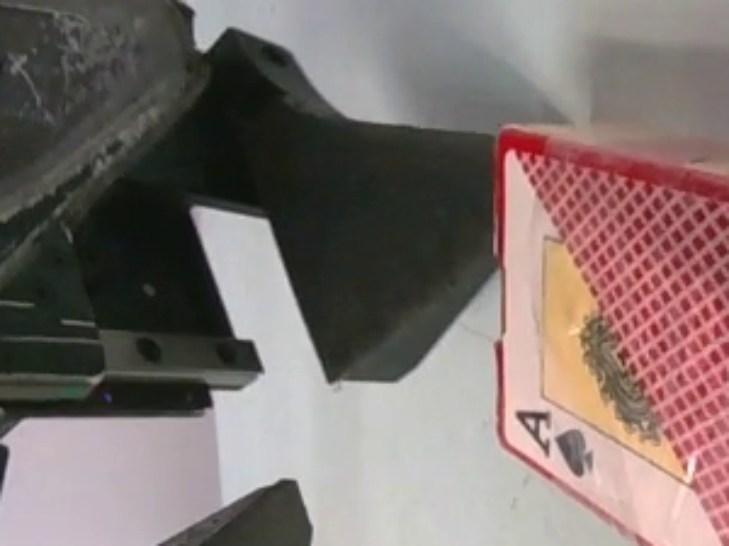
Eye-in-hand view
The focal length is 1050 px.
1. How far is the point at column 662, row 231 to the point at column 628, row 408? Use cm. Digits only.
3.2
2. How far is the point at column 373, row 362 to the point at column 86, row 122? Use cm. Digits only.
11.1
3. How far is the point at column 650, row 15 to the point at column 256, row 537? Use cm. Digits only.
11.4
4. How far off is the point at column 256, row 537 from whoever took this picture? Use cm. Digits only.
13.2
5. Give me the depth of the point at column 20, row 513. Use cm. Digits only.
68.7
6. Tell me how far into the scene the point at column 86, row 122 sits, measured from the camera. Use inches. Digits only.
5.9
